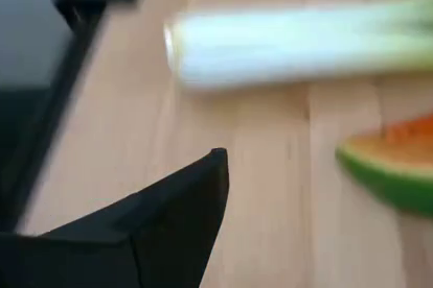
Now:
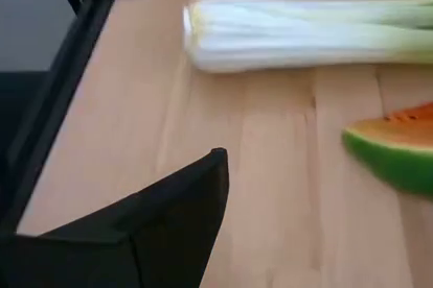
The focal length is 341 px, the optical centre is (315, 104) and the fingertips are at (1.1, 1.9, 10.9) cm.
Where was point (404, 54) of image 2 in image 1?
[405, 62]
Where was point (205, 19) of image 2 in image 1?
[188, 36]
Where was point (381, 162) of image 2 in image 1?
[376, 182]
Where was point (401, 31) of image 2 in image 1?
[399, 39]
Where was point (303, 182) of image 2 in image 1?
[295, 204]
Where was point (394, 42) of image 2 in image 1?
[392, 51]
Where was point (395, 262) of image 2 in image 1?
out of view
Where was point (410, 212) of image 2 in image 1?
[410, 237]
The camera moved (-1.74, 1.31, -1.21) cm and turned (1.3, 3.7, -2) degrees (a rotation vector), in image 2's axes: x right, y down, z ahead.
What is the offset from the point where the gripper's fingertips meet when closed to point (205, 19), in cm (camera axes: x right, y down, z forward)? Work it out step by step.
Match in image 1: (188, 36)
Lens distortion: small
Corrected for the turn = (188, 36) rotated by (-1.3, -3.7, 2) degrees = (165, 37)
Parallax in x = 165 − 205 = -40 px
Pixels from centre = 165 − 315 = -150 px
Depth = (focal length × move right − pixels from centre × move ahead) / parallax = (341 × (-1.74) − (-150) × (-1.21)) / (-40) = (-593.34 − 181.5) / (-40) = -774.84 / (-40) = 19.4 cm
Right of the camera = (x − centre x) × depth / focal length = (205 − 315) × 19.4 / 341 = -6.3 cm
Down from the camera = (y − centre y) × depth / focal length = (19 − 104) × 19.4 / 341 = -4.8 cm
From the fingertips = (right, down, depth) − fingertips = (-6.3, -4.8, 19.4) − (1.1, 1.9, 10.9) = (-7.4, -6.7, 8.5) cm
Between the fingers? no
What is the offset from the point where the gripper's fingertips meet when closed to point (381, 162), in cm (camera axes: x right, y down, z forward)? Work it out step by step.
Match in image 1: (376, 182)
Lens distortion: small
Corrected for the turn = (376, 182) rotated by (-1.3, -3.7, 2) degrees = (351, 191)
Parallax in x = 351 − 381 = -30 px
Pixels from centre = 351 − 315 = 36 px
Depth = (focal length × move right − pixels from centre × move ahead) / parallax = (341 × (-1.74) − 36 × (-1.21)) / (-30) = (-593.34 − (-43.56)) / (-30) = -549.78 / (-30) = 18.3 cm
Right of the camera = (x − centre x) × depth / focal length = (381 − 315) × 18.3 / 341 = 3.5 cm
Down from the camera = (y − centre y) × depth / focal length = (162 − 104) × 18.3 / 341 = 3.1 cm
From the fingertips = (right, down, depth) − fingertips = (3.5, 3.1, 18.3) − (1.1, 1.9, 10.9) = (2.4, 1.2, 7.4) cm
Between the fingers? no
